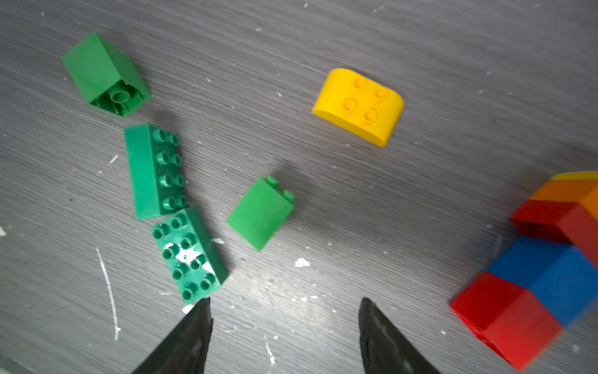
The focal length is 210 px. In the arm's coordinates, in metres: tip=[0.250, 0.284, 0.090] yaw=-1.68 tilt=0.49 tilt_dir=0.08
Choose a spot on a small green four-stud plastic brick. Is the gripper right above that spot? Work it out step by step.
Small green four-stud plastic brick: at (106, 78)
Spot straight below the gripper: (299, 257)
Gap right in the image: about -0.135 m
Gap up in the image: about 0.125 m
Image right, in the arm's axes = (cos(yaw), sin(yaw)) = (cos(-1.68), sin(-1.68)) = (-0.109, -0.994)
Image up, in the arm's axes = (-sin(yaw), cos(yaw)) = (0.994, -0.109)
Move = gap right * image right + gap up * image up = -0.135 * (-0.109, -0.994) + 0.125 * (0.994, -0.109) = (0.139, 0.121) m
Target = tip + move = (0.250, 0.284) + (0.139, 0.121) = (0.389, 0.405) m
Distance to move = sqrt(0.139^2 + 0.121^2) = 0.184 m
Lined up (within 0.02 m)? 0.184 >= 0.02, so no
